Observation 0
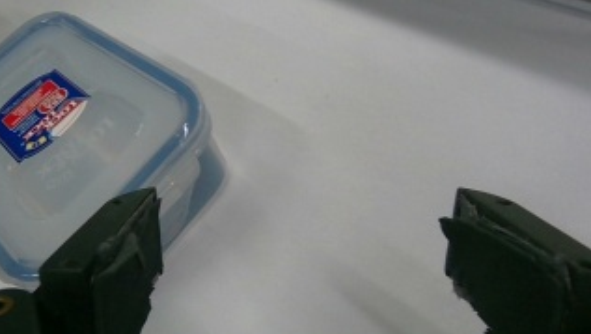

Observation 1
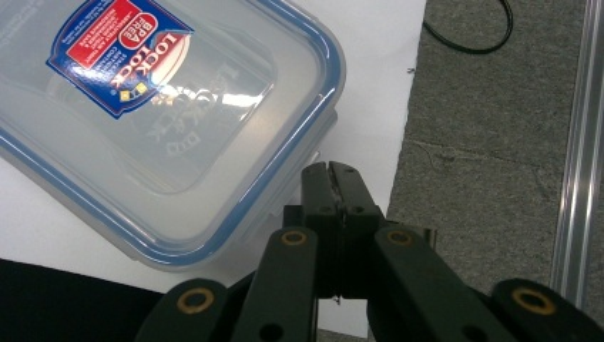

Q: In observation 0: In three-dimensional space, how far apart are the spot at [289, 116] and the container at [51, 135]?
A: Around 104 mm.
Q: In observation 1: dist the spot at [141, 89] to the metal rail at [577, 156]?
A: Estimated: 1127 mm.
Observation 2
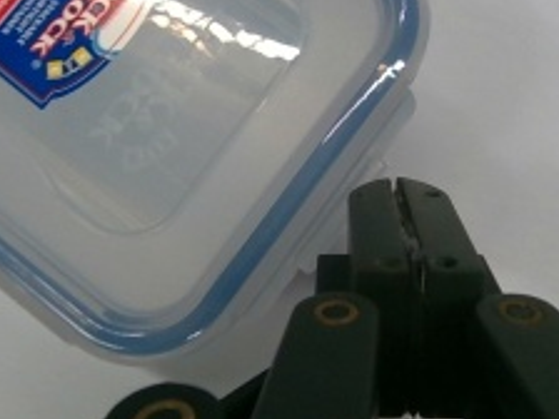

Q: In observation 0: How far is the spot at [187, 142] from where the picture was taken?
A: 140 mm from the camera.
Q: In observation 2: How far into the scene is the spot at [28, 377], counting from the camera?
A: That's 174 mm.
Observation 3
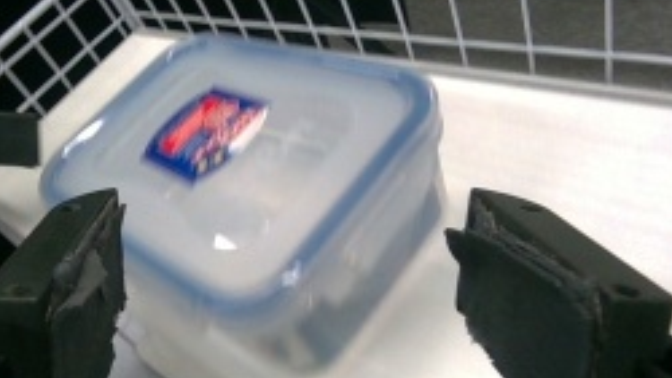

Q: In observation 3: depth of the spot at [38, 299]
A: Looks like 64 mm.
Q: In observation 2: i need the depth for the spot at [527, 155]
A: Somewhere near 151 mm.
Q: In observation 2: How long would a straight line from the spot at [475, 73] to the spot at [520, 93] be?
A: Estimated: 15 mm.
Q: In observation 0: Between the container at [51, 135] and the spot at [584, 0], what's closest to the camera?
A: The container at [51, 135], it seems.
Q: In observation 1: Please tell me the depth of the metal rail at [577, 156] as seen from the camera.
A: Close to 873 mm.
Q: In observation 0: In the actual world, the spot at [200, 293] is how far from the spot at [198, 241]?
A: 23 mm
